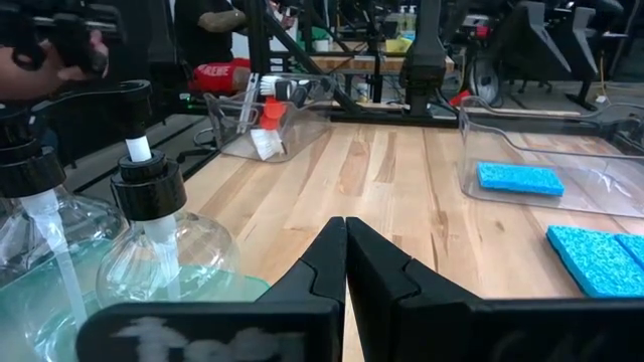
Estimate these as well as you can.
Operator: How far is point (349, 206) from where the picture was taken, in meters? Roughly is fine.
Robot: 0.44
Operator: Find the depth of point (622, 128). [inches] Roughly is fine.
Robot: 24
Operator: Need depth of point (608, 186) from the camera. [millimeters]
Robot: 468
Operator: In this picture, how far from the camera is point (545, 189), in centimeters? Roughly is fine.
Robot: 44
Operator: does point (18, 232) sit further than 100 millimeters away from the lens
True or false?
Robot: True
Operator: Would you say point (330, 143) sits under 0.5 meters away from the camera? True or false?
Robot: False
